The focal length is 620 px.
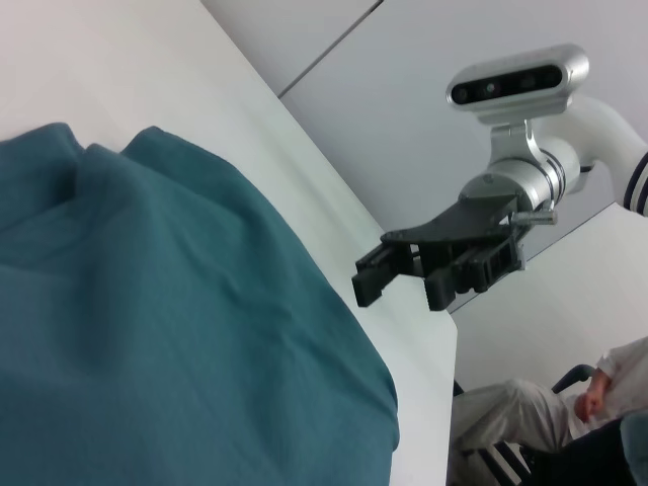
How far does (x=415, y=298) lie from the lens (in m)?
0.725

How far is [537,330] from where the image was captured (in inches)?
94.99

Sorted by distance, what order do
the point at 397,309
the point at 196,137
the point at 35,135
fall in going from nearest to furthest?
the point at 35,135 → the point at 196,137 → the point at 397,309

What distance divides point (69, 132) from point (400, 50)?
534mm

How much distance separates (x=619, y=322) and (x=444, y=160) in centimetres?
183.4

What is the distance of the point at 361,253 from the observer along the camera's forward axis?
669 millimetres

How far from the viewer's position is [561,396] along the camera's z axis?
2285mm

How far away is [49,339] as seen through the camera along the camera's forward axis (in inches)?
9.63

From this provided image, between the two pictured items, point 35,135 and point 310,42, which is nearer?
point 35,135

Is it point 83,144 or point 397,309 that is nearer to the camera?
point 83,144

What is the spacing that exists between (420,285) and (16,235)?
0.577 m

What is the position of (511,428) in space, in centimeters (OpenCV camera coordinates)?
(64.3, 60.2, 205.7)

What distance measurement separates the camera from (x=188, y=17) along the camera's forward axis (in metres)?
0.723

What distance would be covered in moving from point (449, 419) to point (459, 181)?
1.168 feet

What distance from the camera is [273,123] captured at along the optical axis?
720 millimetres

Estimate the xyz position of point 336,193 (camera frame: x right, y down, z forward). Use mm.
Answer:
(23, -64, 739)

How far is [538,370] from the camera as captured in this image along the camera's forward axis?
8.023 feet

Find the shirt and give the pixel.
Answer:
(173, 333)
